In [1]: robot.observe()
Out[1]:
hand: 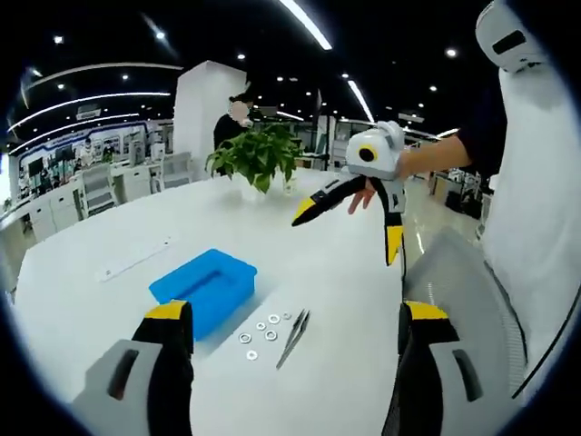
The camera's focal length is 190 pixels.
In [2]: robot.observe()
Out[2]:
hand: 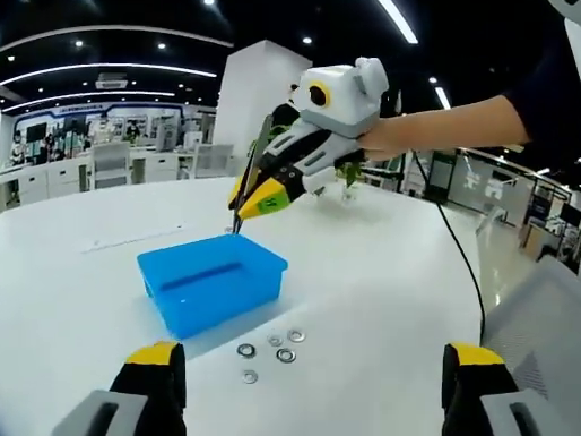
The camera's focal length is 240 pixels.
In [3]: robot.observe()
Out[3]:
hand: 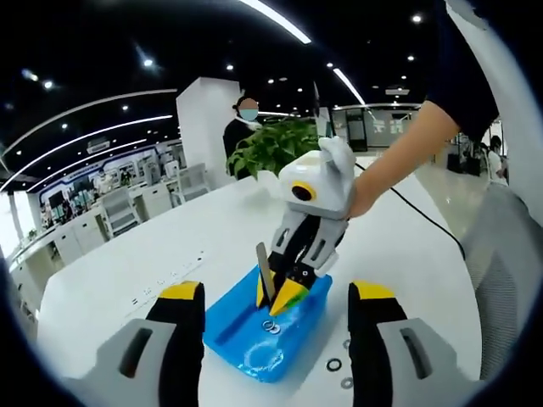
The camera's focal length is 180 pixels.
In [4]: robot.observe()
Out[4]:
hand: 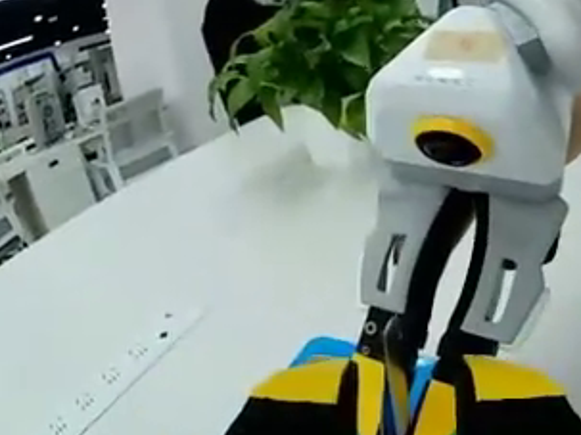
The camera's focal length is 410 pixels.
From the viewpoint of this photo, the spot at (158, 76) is 2.993 m away.
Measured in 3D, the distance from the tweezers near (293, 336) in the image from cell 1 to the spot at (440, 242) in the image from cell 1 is 0.358 m.
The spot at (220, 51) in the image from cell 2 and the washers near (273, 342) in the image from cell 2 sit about 4.703 m from each other.
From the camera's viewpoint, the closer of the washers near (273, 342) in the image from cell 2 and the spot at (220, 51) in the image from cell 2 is the washers near (273, 342) in the image from cell 2.
